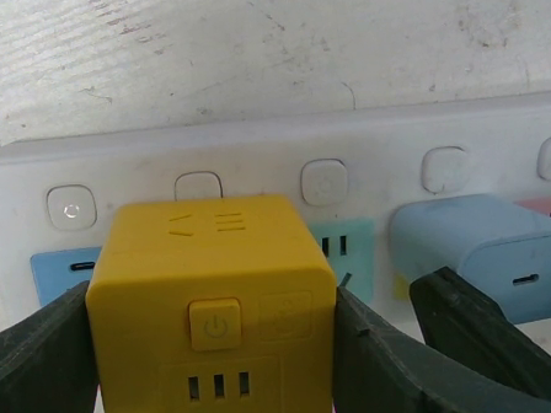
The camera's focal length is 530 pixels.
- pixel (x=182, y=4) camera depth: 18.4 cm
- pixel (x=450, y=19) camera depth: 20.1 cm
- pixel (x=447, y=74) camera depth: 20.7 cm
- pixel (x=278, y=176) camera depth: 17.7 cm
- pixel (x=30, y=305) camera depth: 17.8 cm
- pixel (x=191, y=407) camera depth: 12.8 cm
